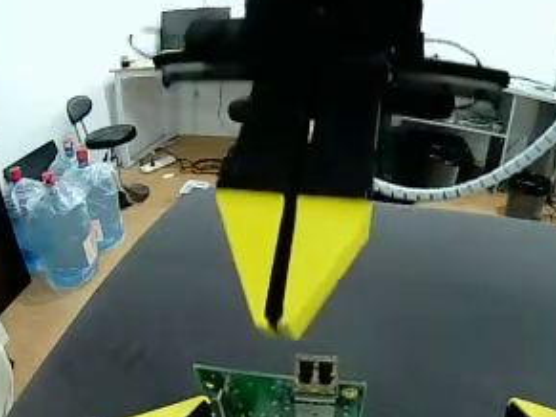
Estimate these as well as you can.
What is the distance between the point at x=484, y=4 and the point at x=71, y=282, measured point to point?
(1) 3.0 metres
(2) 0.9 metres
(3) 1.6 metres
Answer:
1
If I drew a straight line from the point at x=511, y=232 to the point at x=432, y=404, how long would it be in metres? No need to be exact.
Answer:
0.3 metres.
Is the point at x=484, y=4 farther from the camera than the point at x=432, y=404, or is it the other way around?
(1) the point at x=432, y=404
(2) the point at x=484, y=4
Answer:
2
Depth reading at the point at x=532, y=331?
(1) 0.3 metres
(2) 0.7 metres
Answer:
1
